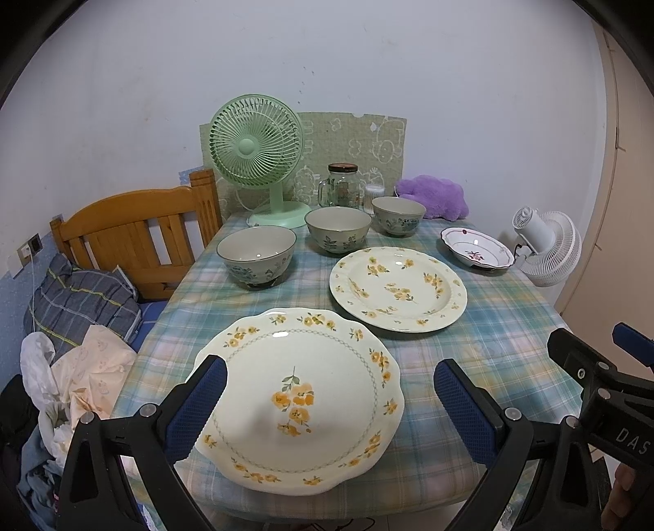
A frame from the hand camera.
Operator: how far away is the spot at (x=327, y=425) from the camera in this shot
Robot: It's roughly 20.9 cm from the lens.
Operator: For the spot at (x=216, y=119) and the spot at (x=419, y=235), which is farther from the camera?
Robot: The spot at (x=419, y=235) is further away.
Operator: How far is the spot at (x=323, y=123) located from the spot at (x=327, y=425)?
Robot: About 68.2 cm, straight-line.
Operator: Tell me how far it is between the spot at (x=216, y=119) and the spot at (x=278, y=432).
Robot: Around 55.1 cm, point to point.
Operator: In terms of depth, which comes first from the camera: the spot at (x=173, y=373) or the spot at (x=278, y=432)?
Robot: Going with the spot at (x=278, y=432).
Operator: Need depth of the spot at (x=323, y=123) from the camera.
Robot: Close to 58.3 cm.
